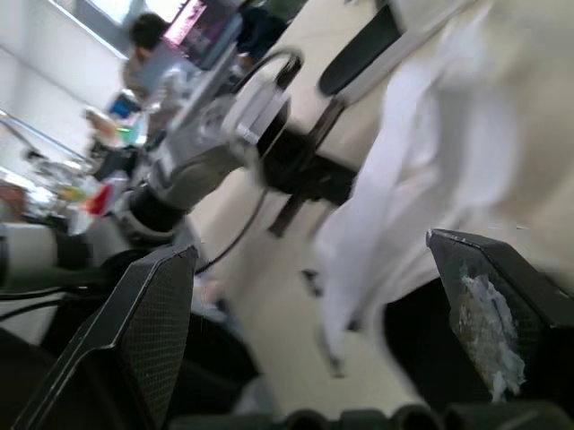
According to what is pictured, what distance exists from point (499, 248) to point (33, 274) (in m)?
0.365

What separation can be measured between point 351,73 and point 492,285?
380mm

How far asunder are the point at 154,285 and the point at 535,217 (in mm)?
218

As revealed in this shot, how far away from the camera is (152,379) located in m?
0.069

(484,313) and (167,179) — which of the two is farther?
(167,179)

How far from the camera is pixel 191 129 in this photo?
0.325 meters

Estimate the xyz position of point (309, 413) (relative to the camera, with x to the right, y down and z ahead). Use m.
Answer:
(0.003, 0.031, 0.056)

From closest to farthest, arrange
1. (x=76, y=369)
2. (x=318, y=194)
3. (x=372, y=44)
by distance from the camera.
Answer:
1. (x=76, y=369)
2. (x=318, y=194)
3. (x=372, y=44)

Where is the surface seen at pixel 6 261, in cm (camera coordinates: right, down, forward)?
(-24.2, 3.7, 29.5)

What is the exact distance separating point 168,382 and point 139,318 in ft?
0.063

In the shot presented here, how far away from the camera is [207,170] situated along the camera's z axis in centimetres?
32.7

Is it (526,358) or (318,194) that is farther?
(318,194)

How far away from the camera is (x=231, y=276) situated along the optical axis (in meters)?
0.413

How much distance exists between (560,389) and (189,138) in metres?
0.313

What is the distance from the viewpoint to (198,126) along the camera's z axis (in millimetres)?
318

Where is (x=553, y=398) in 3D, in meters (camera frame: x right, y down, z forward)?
(0.046, 0.031, 0.061)

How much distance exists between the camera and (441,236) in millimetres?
98

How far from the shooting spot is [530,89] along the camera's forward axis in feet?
0.829

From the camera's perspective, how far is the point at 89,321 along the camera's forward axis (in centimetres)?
6.6

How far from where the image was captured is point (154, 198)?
35.2 cm

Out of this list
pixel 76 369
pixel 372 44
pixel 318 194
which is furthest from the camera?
pixel 372 44

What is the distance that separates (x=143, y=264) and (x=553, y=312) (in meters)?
0.083

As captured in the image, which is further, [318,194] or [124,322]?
[318,194]
